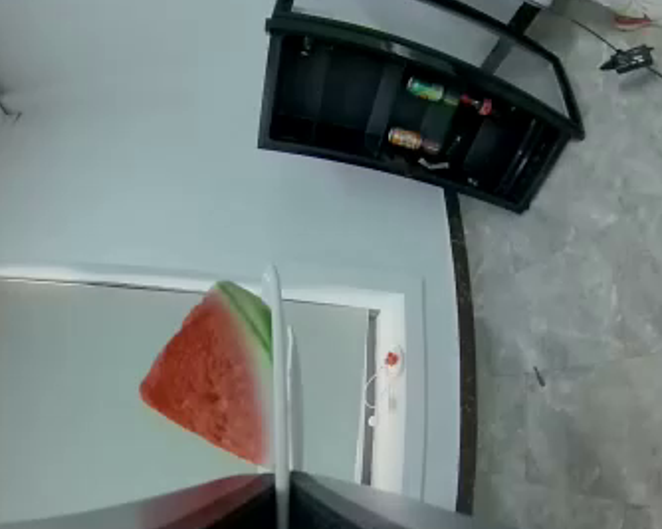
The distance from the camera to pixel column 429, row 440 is 108.0 cm.
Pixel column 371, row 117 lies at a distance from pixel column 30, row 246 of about 155.8 cm.
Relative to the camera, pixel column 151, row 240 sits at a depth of 114.5 cm.
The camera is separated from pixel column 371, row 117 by 110.8 cm.
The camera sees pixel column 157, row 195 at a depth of 123.6 cm.
